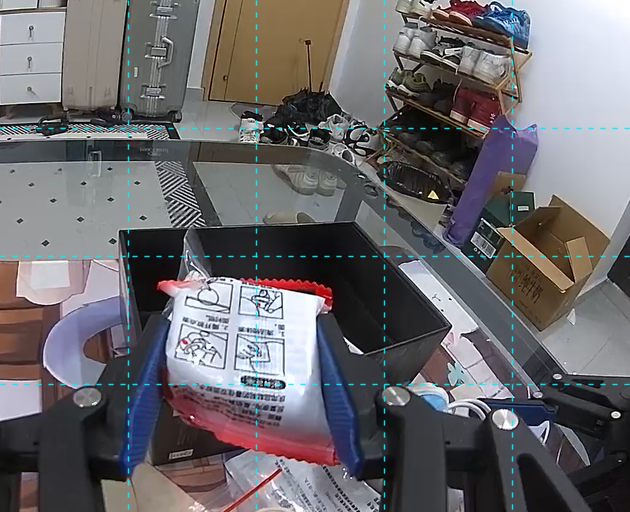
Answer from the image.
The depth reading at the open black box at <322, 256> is 300 mm.
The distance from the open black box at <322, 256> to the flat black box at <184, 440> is 179 mm.
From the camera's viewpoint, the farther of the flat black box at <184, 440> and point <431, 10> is point <431, 10>.
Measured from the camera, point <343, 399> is 85 mm away.
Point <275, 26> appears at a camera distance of 2158 mm.
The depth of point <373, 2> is 2140 mm.
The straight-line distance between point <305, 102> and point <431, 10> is 1050 mm.
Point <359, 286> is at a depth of 289 mm.
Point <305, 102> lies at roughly 2279 mm from the camera.
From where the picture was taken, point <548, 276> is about 1062 mm away.
